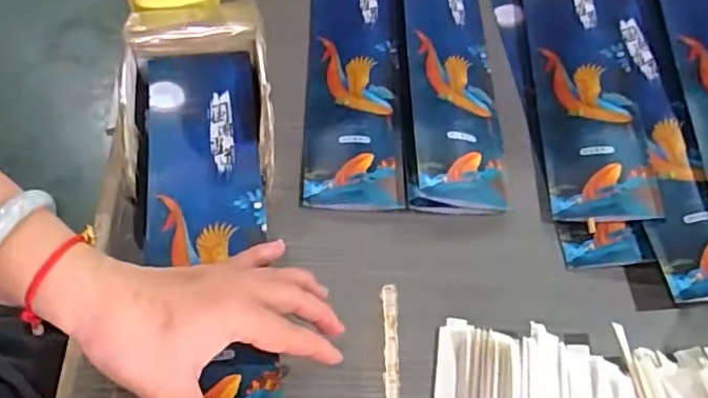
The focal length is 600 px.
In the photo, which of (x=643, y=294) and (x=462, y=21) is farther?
(x=462, y=21)

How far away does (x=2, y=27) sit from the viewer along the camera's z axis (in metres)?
1.50

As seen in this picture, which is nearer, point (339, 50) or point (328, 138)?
point (328, 138)

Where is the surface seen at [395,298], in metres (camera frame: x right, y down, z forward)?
(0.027, 0.068, 0.414)

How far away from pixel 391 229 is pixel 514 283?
9.3 centimetres

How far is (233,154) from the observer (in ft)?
1.37

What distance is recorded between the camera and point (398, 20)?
21.21 inches

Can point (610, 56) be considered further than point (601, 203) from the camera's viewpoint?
Yes

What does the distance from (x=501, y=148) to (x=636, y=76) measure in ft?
0.43

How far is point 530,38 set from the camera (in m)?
0.54

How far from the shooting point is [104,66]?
4.299 feet

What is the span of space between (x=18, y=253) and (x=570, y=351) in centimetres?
32.1

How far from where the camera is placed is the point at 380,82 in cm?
49.7

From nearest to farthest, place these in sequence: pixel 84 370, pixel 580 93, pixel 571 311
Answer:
pixel 84 370 < pixel 571 311 < pixel 580 93

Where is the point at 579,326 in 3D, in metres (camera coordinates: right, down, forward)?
(0.151, 0.086, 0.419)

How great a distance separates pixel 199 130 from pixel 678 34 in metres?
0.40

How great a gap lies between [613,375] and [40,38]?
151.2 cm

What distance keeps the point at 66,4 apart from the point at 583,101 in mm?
1393

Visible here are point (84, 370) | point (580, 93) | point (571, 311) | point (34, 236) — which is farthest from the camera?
point (580, 93)

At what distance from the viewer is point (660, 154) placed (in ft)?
1.52

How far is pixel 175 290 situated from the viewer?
30.0 cm

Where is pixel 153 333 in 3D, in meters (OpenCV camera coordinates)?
(-0.097, 0.065, 0.285)

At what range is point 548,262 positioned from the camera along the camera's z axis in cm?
44.0
